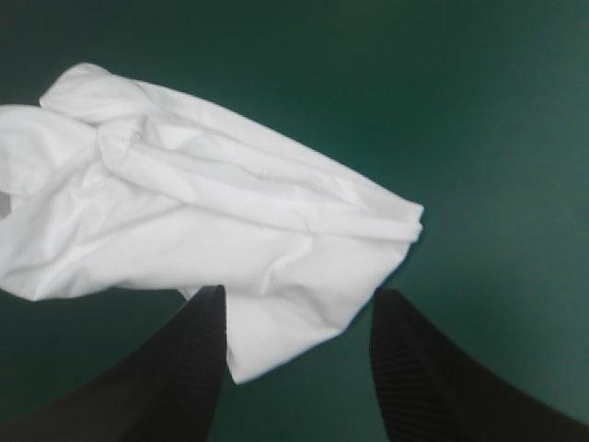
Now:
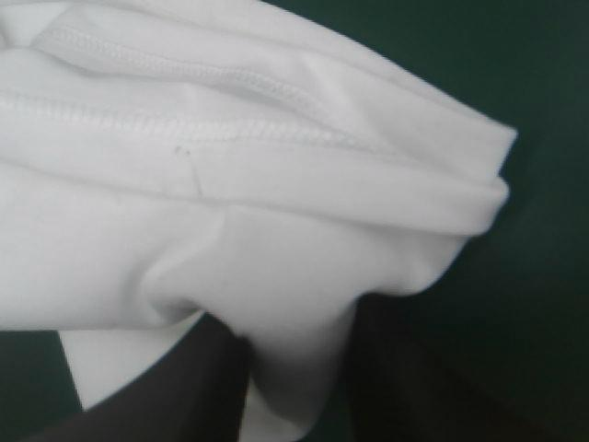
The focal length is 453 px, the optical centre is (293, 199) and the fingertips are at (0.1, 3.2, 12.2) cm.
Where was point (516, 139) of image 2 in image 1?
[424, 209]
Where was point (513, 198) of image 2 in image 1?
[425, 228]
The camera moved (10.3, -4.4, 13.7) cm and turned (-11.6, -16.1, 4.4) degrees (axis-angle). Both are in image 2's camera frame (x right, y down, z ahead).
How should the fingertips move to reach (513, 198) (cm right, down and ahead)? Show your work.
Match in image 1: (425, 228)
Lens distortion: small
With the camera's turn undone = (425, 228) rotated by (11.6, 16.1, -4.4) degrees = (581, 116)
Disparity in y = 116 − 198 = -82 px
Pixels from centre = 116 − 199 = -83 px
Depth = (focal length × move down − pixels from centre × move ahead) / disparity = (453 × (-4.4) − (-83) × 13.7) / (-82) = (-1993.2 − (-1137.1)) / (-82) = -856.1 / (-82) = 10.4 cm
Right of the camera = (x − centre x) × depth / focal length = (513 − 293) × 10.4 / 453 = 5.1 cm
Down from the camera = (y − centre y) × depth / focal length = (198 − 199) × 10.4 / 453 = 0.0 cm
Offset = (right, down, depth) − fingertips = (5.1, 0.0, 10.4) − (0.1, 3.2, 12.2) = (5.0, -3.2, -1.8) cm
Would the fingertips close on that exact spot? no
